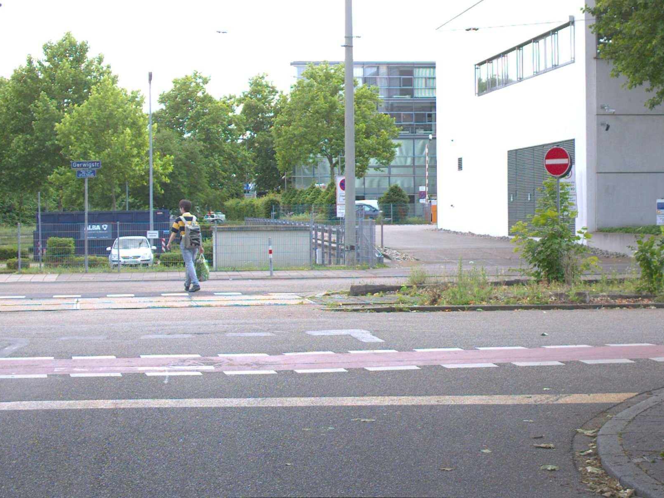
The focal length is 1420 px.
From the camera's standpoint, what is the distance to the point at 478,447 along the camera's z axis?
934 centimetres

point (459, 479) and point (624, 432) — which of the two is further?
point (624, 432)

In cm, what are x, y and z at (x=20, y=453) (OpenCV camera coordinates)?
(-195, 127, 891)

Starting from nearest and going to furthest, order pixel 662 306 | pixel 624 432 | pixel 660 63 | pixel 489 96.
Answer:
pixel 624 432, pixel 662 306, pixel 660 63, pixel 489 96

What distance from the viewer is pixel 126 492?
7686 millimetres

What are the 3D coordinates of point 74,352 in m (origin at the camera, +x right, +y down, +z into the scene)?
(-2.77, 1.11, 15.28)

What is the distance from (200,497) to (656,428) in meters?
3.97

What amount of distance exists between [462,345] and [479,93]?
156 feet

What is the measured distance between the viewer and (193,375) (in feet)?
44.0

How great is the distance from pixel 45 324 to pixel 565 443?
11344 millimetres

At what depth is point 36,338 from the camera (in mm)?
17158

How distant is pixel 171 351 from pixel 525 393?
188 inches

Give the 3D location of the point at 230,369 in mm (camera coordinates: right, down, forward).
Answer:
(-983, 1158, 13803)

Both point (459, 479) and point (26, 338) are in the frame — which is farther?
point (26, 338)

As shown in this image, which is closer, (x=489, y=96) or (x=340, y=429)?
(x=340, y=429)

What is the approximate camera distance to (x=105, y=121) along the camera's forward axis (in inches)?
2972

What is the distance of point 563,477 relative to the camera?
333 inches

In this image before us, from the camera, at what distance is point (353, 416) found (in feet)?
35.0

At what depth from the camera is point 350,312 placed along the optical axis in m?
21.6

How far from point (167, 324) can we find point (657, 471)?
11.6 metres

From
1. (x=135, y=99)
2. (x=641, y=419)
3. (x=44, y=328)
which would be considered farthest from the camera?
(x=135, y=99)

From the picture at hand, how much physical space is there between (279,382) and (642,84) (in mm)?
35104

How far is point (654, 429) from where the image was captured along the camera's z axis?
397 inches
